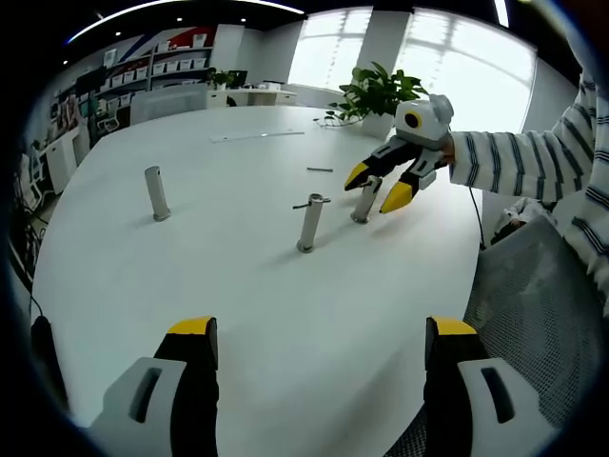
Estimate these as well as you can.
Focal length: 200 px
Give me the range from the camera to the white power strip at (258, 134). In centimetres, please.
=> About 48.7 centimetres
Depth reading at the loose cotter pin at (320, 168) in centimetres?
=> About 37.7 centimetres
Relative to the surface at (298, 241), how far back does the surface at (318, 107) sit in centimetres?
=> About 277.7 centimetres
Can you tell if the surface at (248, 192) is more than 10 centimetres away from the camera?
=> Yes
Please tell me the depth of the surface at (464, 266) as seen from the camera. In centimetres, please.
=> About 25.8 centimetres
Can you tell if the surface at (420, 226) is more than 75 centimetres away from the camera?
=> No
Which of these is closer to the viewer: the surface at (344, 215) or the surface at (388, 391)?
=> The surface at (388, 391)
